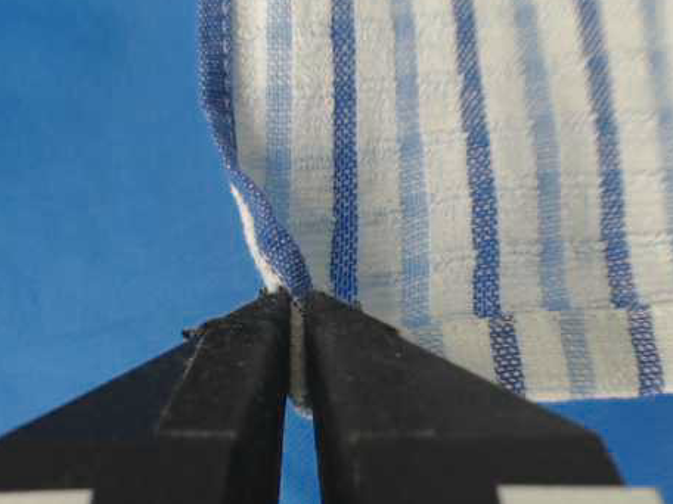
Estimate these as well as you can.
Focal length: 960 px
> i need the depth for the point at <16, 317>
around 24.9 cm
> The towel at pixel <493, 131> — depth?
around 21.9 cm
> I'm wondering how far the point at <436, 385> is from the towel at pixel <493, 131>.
around 12.6 cm
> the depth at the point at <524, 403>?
around 9.8 cm
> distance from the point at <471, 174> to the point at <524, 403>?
around 12.3 cm
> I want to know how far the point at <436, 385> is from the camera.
around 10.3 cm
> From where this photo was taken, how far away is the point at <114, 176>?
around 24.9 cm
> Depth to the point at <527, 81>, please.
around 22.3 cm
